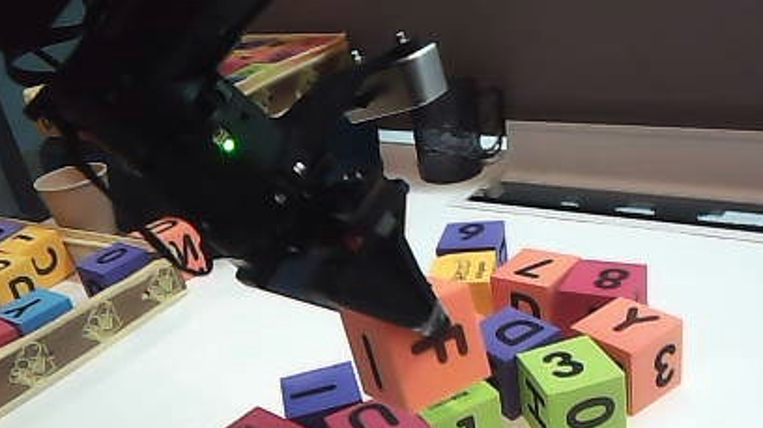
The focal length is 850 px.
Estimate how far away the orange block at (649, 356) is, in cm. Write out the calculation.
Actual span ≈ 7.0 cm
Opposite edges: (612, 301), (671, 389)
Span in pixels = √((671 - 612)² + (389 - 301)²) = 106 px
Distance from the camera = focal length × actual span / span in pixels = 850 × 7.0 / 106 = 56.1 cm
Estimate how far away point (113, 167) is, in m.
0.908
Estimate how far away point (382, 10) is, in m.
0.993
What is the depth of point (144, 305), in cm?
79.2
